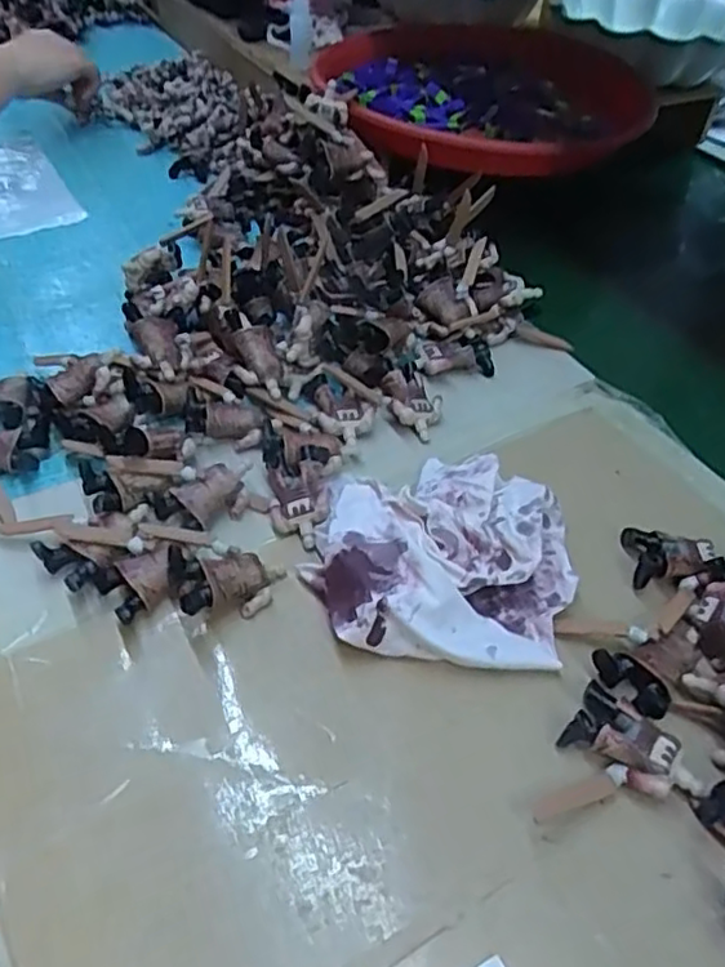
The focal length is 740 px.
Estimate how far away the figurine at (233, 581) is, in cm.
37.3
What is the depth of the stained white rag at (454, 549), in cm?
38.7
